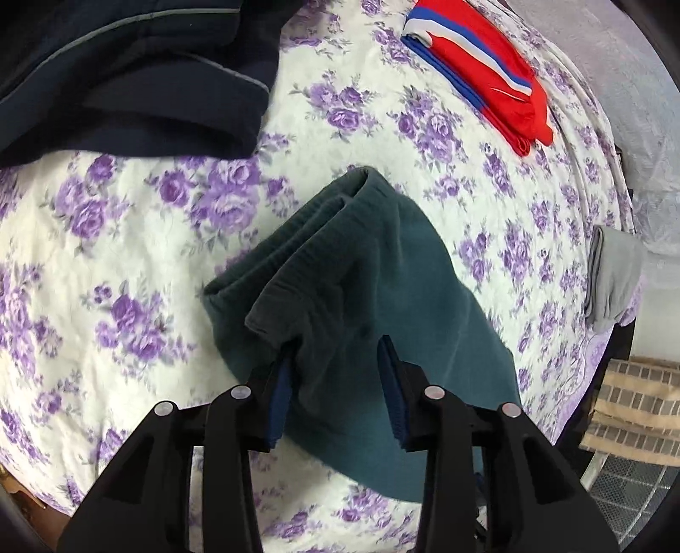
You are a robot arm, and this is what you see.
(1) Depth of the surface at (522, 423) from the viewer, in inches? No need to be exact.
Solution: 2 inches.
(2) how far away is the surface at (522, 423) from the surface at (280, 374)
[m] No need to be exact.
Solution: Around 0.09 metres.
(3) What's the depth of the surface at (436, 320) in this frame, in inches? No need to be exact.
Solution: That's 6 inches.
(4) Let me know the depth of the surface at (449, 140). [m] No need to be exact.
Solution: Maybe 0.19 metres.
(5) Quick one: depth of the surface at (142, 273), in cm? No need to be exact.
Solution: I'd estimate 11 centimetres.
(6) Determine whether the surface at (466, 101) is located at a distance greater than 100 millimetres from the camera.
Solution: Yes
